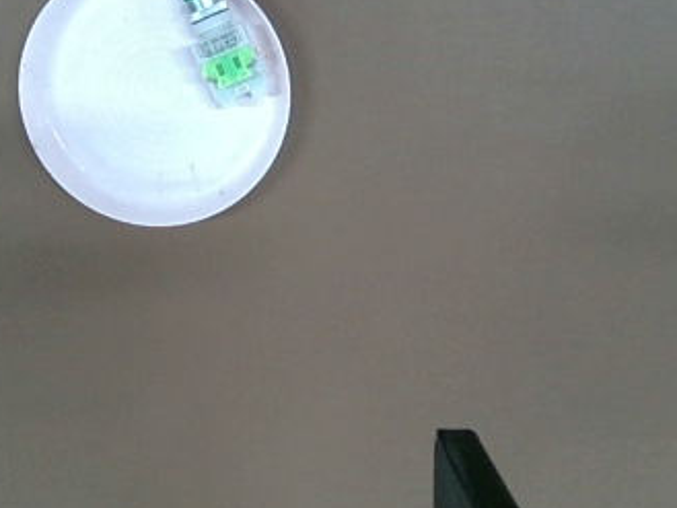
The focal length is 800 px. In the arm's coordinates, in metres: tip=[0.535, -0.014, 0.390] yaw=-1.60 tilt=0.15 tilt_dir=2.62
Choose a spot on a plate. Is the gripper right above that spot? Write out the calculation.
Plate: at (128, 128)
Going straight down, the gripper lands at: (280, 116)
Offset right in the image ≈ -0.107 m
Offset up in the image ≈ -0.009 m
Image right, in the arm's axes = (cos(yaw), sin(yaw)) = (cos(-1.60), sin(-1.60)) = (-0.029, -1.000)
Image up, in the arm's axes = (-sin(yaw), cos(yaw)) = (1.000, -0.029)
Move = offset right · image right + offset up · image up = -0.107 · (-0.029, -1.000) + (-0.009) · (1.000, -0.029) = (-0.006, 0.107) m
New position = tip + move = (0.535, -0.014) + (-0.006, 0.107) = (0.529, 0.093) m
Length of the move = √((-0.006)² + 0.107²) = 0.107 m
Lined up (within 0.02 m)? 0.107 ≥ 0.02, so no
